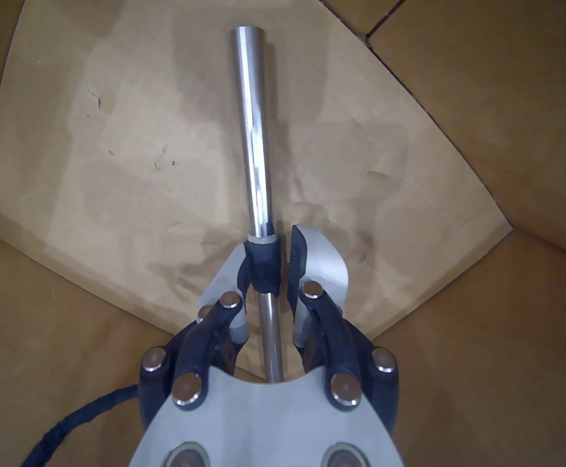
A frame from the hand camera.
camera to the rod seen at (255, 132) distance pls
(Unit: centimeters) 10.1 centimeters
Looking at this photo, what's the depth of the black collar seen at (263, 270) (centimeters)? 12.4 centimeters
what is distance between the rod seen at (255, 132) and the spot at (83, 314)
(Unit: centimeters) 17.5 centimeters
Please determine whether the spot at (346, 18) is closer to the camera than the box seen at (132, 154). yep
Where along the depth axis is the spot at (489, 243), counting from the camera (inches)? 5.2 inches
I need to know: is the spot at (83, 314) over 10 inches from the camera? nope
